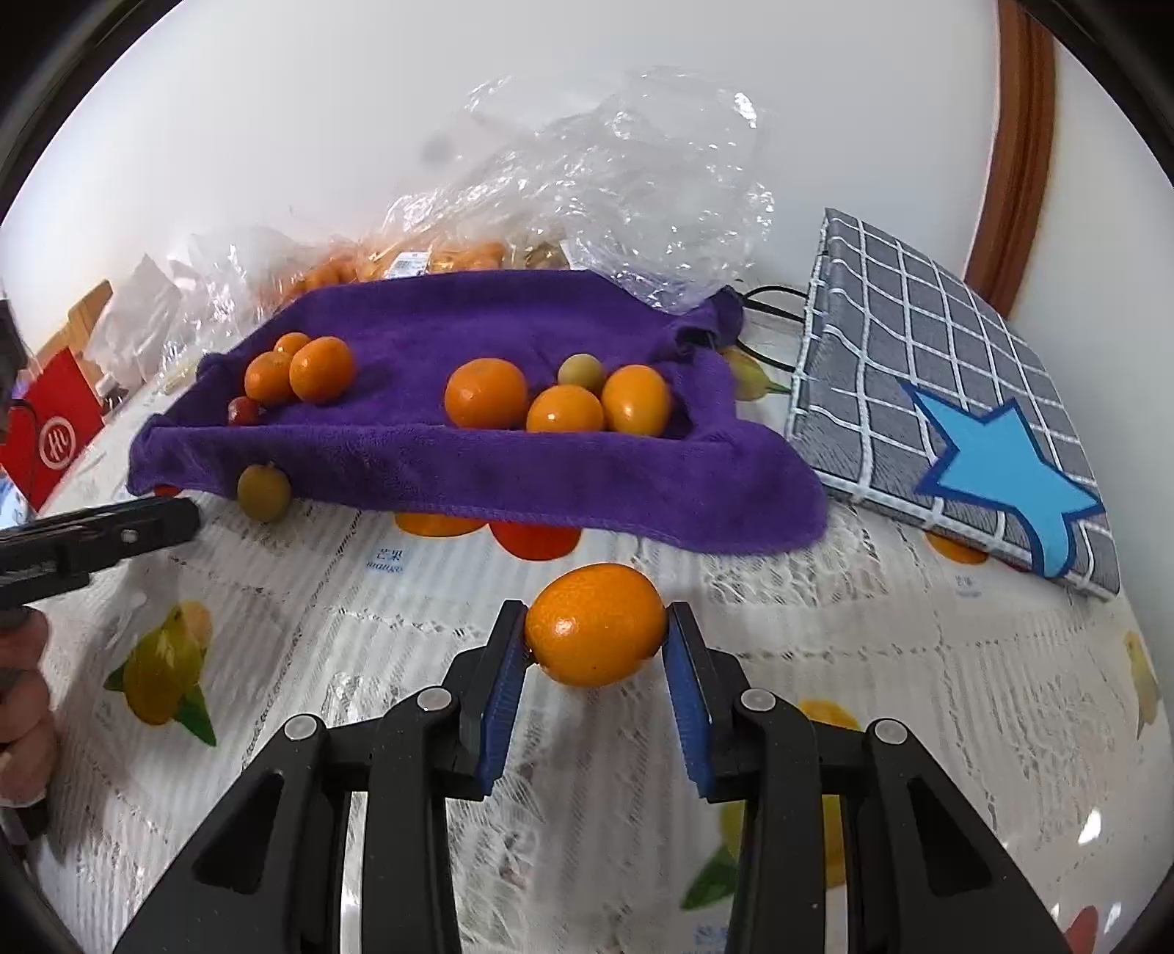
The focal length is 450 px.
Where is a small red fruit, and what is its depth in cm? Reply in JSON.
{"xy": [243, 412], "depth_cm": 20.8}
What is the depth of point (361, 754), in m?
0.065
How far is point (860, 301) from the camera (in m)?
0.253
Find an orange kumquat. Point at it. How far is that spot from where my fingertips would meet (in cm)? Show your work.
Where the fingertips would meet: at (598, 622), depth ~ 12.9 cm
Orange kumquat: at (596, 624), depth ~ 10.2 cm
Forward = object depth - fingertip depth = 10.2 - 12.9 = -2.7 cm
Right of the fingertips ~ -0.1 cm
Down from the fingertips ~ -0.7 cm
Straight-line distance = sqrt(forward**2 + right**2 + down**2) = sqrt((-2.7)**2 + (-0.1)**2 + (-0.7)**2) = 2.8 cm
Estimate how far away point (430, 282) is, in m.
0.310
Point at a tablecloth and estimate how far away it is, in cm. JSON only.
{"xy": [881, 698], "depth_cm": 12.1}
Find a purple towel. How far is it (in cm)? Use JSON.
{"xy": [500, 456], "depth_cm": 15.9}
